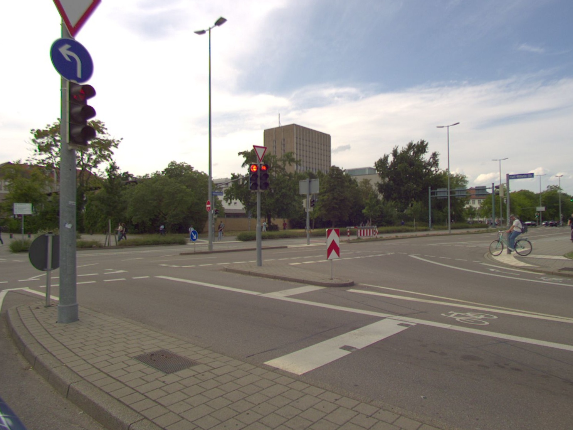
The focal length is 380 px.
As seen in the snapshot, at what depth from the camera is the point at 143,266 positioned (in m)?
13.8

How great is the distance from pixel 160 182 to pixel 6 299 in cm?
3278

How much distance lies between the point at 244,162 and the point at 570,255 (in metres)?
42.3

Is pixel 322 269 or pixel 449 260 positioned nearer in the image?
pixel 322 269

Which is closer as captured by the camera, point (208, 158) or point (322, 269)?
point (322, 269)

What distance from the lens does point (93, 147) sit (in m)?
54.0

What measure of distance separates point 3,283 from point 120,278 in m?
2.88

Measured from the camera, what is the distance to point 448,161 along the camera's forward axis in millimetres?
43394

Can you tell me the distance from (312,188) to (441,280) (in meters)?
16.9

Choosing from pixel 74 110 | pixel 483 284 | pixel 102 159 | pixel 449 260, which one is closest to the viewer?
pixel 74 110

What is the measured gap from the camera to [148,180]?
135ft

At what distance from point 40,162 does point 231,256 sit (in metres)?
48.2

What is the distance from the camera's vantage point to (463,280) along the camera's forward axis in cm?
1061

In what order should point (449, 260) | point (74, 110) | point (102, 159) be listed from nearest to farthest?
1. point (74, 110)
2. point (449, 260)
3. point (102, 159)

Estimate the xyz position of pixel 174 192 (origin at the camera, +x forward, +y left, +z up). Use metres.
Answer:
(38.44, 11.11, 2.22)

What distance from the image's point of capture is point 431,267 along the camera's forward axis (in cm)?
1364

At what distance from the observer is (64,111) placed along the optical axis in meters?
5.24

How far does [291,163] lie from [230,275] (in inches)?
1796

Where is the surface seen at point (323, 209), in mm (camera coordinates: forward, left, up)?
(67939, -6536, 1029)

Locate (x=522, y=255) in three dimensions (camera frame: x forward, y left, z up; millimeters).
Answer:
(16005, -9983, -1658)

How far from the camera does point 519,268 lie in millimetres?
13588

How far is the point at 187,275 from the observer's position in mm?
11127
